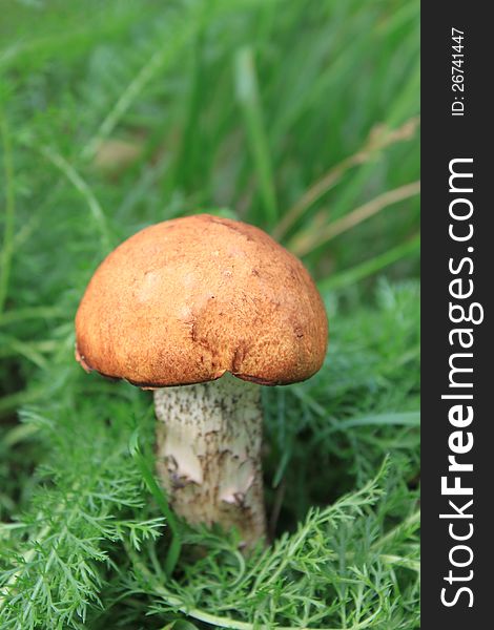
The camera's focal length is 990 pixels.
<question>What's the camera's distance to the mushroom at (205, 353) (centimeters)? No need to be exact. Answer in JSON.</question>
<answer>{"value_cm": 30}</answer>
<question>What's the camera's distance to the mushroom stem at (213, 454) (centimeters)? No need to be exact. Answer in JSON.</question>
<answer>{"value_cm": 34}</answer>
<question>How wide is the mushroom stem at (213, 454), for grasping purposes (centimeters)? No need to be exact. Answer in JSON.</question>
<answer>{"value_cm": 4}</answer>
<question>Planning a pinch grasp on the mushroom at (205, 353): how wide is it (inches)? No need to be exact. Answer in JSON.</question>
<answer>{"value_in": 3}</answer>
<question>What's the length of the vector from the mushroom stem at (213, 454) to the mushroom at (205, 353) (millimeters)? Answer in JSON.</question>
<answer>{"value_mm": 56}</answer>
